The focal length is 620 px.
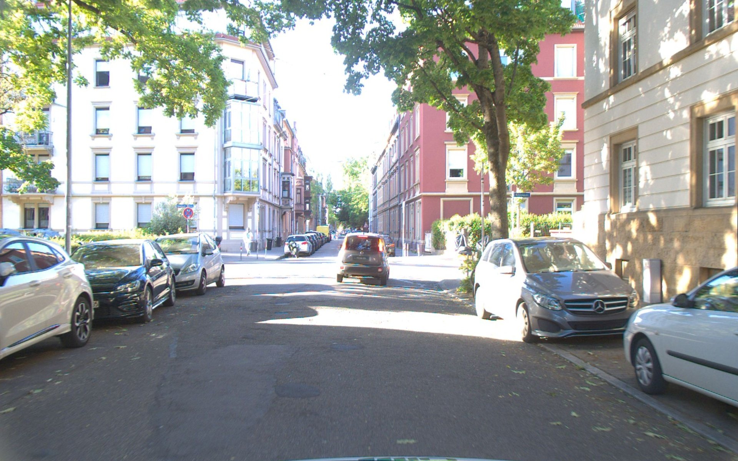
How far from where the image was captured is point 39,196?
146 feet

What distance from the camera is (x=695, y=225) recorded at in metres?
12.5

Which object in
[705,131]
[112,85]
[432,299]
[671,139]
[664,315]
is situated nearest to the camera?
[664,315]

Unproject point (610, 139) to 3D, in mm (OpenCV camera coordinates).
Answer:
(6265, -2210, 16528)

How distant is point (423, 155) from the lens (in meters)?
42.7

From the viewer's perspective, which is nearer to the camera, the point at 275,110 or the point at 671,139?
the point at 671,139

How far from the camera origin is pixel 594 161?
692 inches

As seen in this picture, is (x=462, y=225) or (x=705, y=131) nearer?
(x=705, y=131)

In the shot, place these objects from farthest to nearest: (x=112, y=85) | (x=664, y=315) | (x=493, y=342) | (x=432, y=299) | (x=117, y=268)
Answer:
1. (x=112, y=85)
2. (x=432, y=299)
3. (x=117, y=268)
4. (x=493, y=342)
5. (x=664, y=315)

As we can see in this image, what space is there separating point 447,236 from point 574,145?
10.6 m

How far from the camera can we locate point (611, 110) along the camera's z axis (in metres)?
16.5

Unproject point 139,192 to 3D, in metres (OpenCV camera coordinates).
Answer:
(-17.00, -2.36, 44.79)

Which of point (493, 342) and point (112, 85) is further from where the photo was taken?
point (112, 85)

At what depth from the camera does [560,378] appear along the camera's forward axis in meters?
7.11

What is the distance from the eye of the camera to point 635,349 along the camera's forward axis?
6.99 m

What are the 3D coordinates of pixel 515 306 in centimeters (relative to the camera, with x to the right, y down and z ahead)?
(237, 128, 1050)

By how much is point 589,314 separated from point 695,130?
5.75m

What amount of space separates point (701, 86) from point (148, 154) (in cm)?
3990

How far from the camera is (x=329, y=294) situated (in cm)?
1567

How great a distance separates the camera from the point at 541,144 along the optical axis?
1261 inches

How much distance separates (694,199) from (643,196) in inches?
84.8

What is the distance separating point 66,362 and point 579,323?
6.94m

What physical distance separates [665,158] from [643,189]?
46.9 inches
